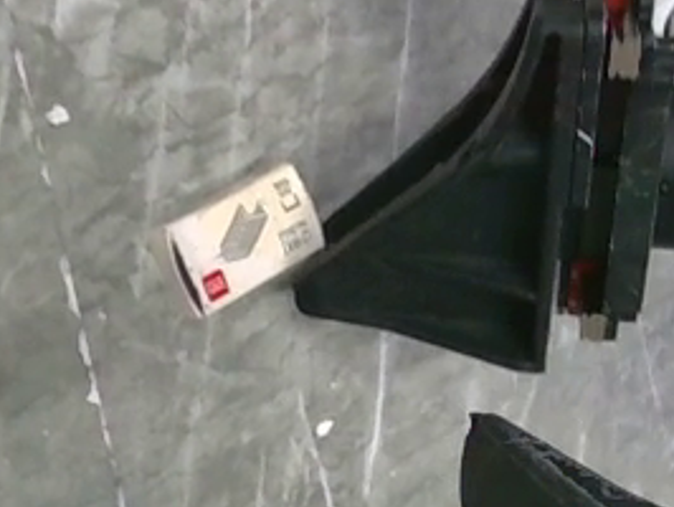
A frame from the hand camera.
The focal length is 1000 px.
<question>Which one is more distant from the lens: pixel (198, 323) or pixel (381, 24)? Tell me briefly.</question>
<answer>That's pixel (381, 24).</answer>
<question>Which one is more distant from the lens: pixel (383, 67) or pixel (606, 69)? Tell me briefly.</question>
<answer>That's pixel (383, 67).</answer>
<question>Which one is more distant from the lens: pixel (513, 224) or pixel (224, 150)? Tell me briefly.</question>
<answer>That's pixel (224, 150).</answer>
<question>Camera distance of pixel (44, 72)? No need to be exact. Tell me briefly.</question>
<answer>Somewhere near 29 centimetres.</answer>
